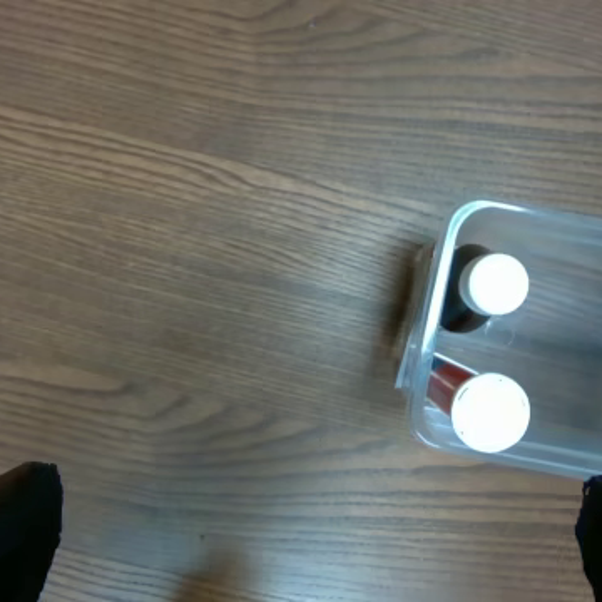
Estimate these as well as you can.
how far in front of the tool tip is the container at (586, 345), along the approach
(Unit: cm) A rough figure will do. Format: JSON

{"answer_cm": 26}

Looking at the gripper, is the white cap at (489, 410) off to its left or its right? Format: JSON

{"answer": "right"}

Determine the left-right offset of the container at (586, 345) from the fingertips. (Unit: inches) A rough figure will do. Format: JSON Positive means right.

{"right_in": 7}

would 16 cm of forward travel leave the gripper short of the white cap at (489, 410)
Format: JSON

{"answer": false}

